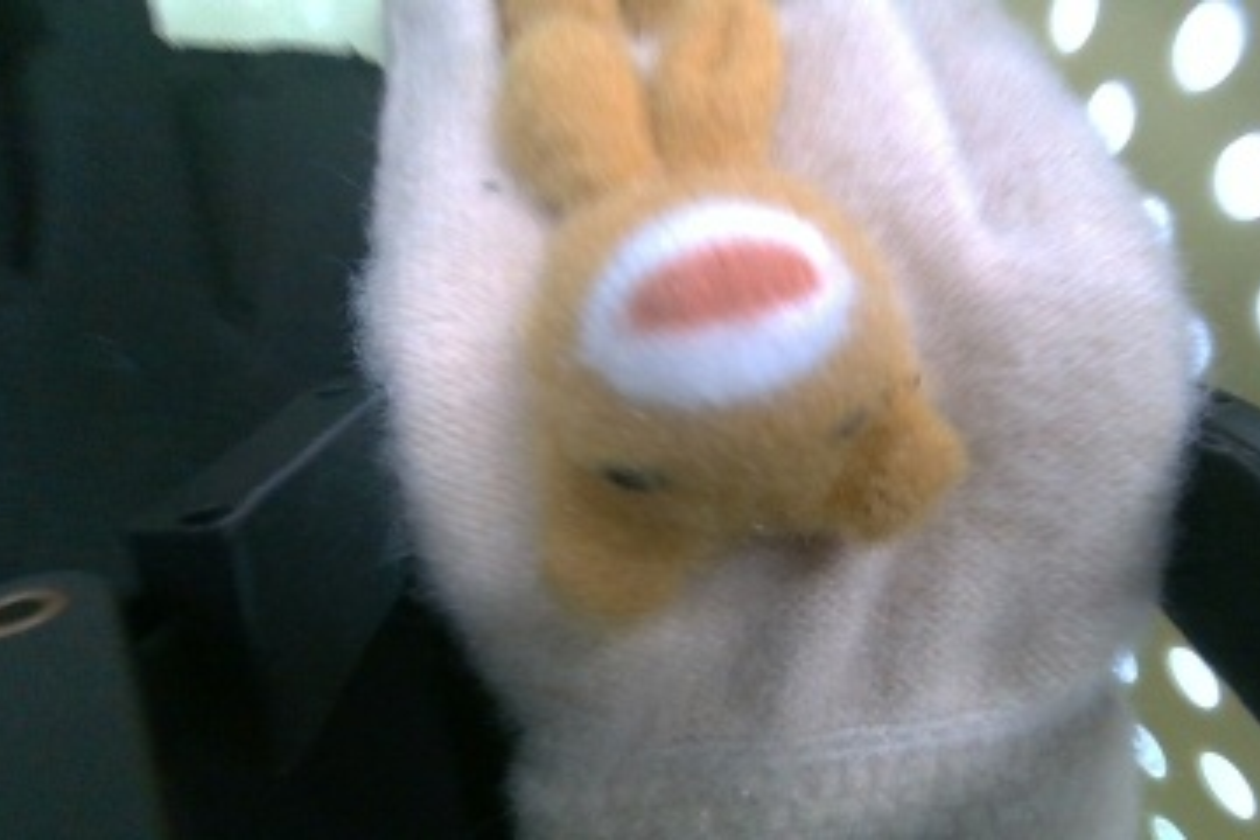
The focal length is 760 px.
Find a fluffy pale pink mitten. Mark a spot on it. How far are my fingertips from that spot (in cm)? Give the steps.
Where the fingertips would meet: at (783, 463), depth ~ 11.2 cm
Fluffy pale pink mitten: at (953, 579), depth ~ 7.7 cm
Forward = object depth - fingertip depth = 7.7 - 11.2 = -3.5 cm
Right of the fingertips ~ 1.4 cm
Down from the fingertips ~ 1.0 cm
Straight-line distance = sqrt(forward**2 + right**2 + down**2) = sqrt((-3.5)**2 + 1.4**2 + 1.0**2) = 3.9 cm
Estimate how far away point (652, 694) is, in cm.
7.8
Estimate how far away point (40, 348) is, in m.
0.093
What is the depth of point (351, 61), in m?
0.120
